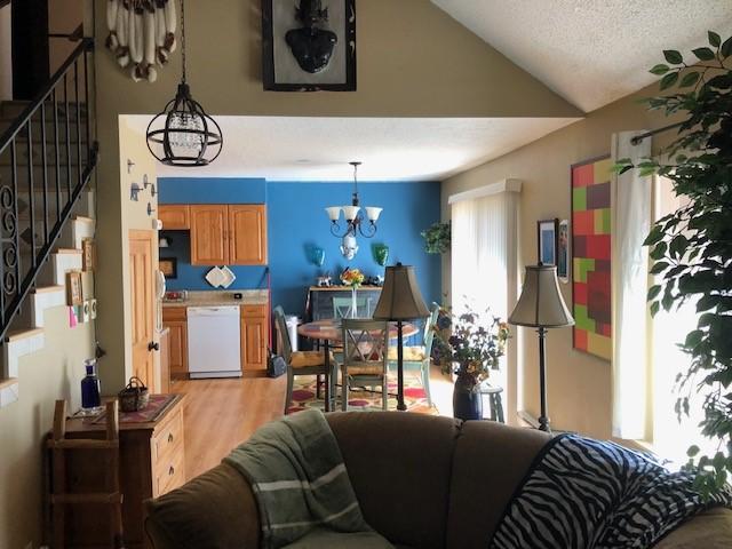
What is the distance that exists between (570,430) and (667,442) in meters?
0.97

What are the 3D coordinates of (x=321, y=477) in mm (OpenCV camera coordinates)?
(-182, 841, 2393)

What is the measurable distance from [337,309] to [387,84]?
3434 millimetres

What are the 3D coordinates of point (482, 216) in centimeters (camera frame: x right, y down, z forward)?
(106, -53, 529)

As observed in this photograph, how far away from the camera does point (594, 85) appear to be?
3.03 meters

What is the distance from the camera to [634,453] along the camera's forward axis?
6.96 feet

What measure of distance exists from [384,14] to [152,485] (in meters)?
2.87

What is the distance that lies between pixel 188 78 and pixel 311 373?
116 inches

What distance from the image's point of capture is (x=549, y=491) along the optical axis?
2.09 metres

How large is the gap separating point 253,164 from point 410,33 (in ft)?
8.35

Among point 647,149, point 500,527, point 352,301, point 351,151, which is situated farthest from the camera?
point 352,301

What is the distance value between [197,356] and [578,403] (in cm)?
456

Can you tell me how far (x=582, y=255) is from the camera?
342 cm

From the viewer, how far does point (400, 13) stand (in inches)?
132

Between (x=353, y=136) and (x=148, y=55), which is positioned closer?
(x=148, y=55)

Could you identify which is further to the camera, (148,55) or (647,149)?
(148,55)

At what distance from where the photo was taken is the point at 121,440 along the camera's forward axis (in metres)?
2.88

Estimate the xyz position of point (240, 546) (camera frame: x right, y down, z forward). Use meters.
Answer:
(-0.44, 0.95, 2.03)

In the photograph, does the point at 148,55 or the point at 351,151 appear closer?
the point at 148,55

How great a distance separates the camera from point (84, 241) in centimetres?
312

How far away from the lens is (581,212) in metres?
3.43

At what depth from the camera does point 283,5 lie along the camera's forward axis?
10.8ft

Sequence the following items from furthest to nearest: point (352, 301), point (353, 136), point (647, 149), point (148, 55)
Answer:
point (352, 301) > point (353, 136) > point (148, 55) > point (647, 149)
